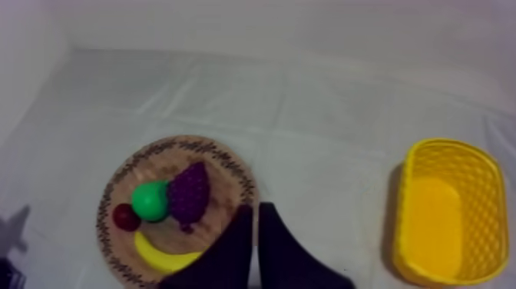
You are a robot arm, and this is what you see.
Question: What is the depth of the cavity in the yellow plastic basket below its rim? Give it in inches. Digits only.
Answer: 4.1

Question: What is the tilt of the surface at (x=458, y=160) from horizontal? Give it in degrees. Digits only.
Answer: 83

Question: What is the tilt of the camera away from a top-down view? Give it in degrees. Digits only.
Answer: 33

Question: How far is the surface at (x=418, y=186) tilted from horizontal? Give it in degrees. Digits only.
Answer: 9

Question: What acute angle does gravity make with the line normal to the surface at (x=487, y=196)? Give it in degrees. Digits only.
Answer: 77

